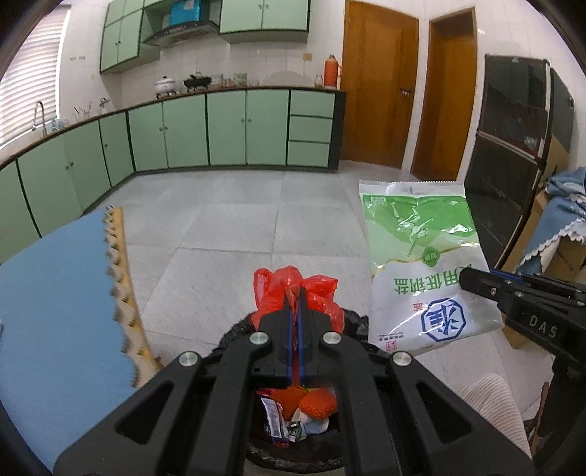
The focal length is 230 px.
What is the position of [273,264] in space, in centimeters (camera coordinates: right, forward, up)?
(-9.7, 100.0, -10.6)

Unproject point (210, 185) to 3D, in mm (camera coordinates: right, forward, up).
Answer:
(-690, 1708, 445)

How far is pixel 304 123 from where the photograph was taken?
5.745 ft

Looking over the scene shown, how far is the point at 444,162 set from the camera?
1889 millimetres

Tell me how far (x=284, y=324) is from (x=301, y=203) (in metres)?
1.426

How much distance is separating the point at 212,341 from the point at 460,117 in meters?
2.522

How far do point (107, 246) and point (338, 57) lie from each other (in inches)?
102.38

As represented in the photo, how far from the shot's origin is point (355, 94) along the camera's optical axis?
2037 millimetres

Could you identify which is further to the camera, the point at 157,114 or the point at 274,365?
the point at 157,114

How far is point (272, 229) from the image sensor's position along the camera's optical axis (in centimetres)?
122.4

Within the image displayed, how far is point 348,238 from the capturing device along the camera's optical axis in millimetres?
1194

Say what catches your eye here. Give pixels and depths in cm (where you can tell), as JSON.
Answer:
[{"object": "dark cabinet", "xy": [509, 165]}, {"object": "crumpled red plastic bag", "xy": [311, 289]}, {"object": "black-lined trash bin", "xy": [256, 450]}, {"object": "low wooden table", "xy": [55, 293]}, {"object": "packet", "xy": [421, 256], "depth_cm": 15.9}]

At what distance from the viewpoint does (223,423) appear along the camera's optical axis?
4.1 centimetres

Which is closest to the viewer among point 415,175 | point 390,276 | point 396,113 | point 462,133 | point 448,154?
point 390,276

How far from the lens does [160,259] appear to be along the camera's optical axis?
3.155ft

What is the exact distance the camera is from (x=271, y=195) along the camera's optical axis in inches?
61.98

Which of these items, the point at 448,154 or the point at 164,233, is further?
the point at 448,154

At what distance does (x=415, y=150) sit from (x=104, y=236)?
2851 millimetres
